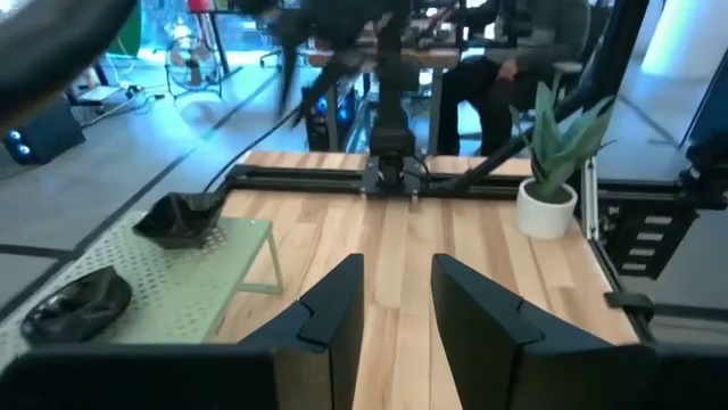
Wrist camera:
i need the depth for the point at (454,295)
(Unit: cm) Format: JSON
Answer:
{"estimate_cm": 8.6}
Distance, the point at (454,295) to the point at (447,283) in cm? Format: JSON
Answer:
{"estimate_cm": 0.5}
From the camera's point of view, how much farther is the point at (438,387) than the point at (447,283) in cm? Format: JSON
Answer:
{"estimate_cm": 35.7}
Could you estimate how far the point at (684,19) is from the camera in cm? Format: JSON
Answer:
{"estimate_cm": 341.4}
How much distance separates the camera from the point at (502,93) in cm? Format: JSON
Answer:
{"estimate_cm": 218.3}
For my depth test, please say which of the point at (395,237) and the point at (226,181) is the farther object. Format: JSON
Answer:
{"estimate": "point at (226,181)"}
Estimate the distance that separates the point at (684,19) and the point at (438,387). (Unit: cm) Format: JSON
Answer:
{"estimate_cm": 458.7}
